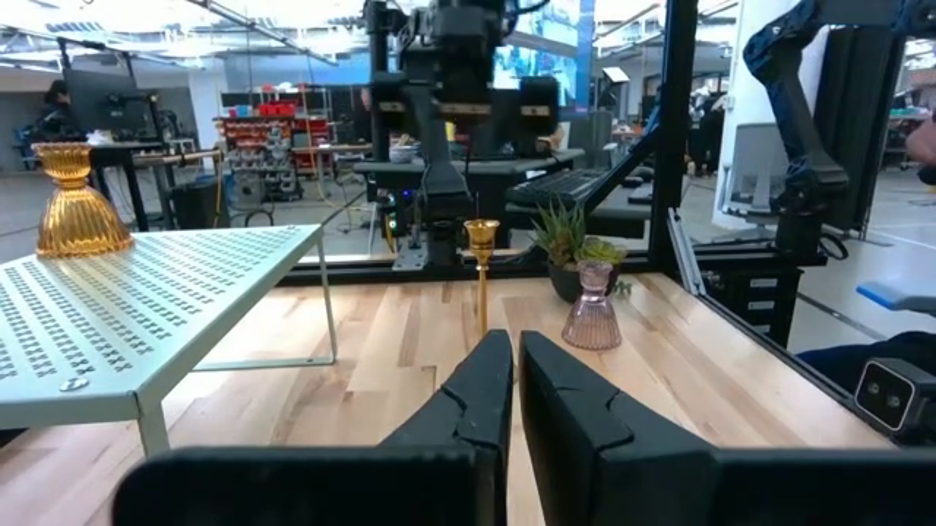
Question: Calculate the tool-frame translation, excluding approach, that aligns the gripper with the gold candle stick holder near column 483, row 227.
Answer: Left by 0.2cm; down by 5.1cm.

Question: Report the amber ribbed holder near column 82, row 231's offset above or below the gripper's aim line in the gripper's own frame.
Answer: Down by 4.5cm.

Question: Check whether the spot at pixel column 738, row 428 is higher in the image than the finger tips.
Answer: No.

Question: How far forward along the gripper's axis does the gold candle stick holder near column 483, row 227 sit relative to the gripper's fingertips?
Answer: Approx. 29.5cm.

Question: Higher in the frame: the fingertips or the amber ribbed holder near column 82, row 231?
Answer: The amber ribbed holder near column 82, row 231.

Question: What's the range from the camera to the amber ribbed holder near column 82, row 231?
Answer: Approx. 37.2cm.

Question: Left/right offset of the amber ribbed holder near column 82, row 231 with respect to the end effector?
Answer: Left by 32.1cm.

